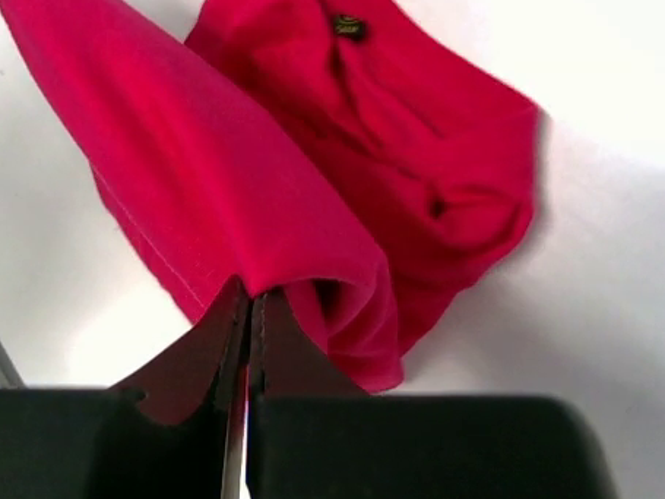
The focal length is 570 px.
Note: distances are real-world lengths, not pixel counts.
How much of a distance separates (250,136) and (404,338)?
5.01 inches

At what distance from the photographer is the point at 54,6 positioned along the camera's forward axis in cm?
18.2

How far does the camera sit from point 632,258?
22.0 centimetres

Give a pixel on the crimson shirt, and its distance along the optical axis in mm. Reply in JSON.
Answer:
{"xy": [412, 155], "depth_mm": 248}

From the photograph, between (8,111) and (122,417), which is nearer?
(122,417)

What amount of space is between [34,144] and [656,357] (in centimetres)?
43.4

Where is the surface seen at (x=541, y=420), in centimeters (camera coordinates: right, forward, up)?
(1.2, 3.4, -1.0)

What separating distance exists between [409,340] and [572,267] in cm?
7.3

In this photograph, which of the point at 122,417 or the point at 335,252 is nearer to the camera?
the point at 122,417

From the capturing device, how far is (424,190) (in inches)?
9.66

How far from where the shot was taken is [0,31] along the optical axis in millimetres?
447

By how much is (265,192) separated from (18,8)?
11.7 centimetres

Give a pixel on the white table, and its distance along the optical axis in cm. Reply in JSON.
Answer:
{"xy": [646, 68], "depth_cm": 20.9}

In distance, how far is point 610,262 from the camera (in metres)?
0.224

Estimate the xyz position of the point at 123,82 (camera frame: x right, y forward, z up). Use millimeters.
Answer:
(-64, 168, 51)

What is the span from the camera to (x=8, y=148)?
0.459 metres

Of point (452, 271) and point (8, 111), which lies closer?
point (452, 271)

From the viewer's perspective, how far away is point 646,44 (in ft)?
0.681

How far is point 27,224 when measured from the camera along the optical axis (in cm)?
45.3
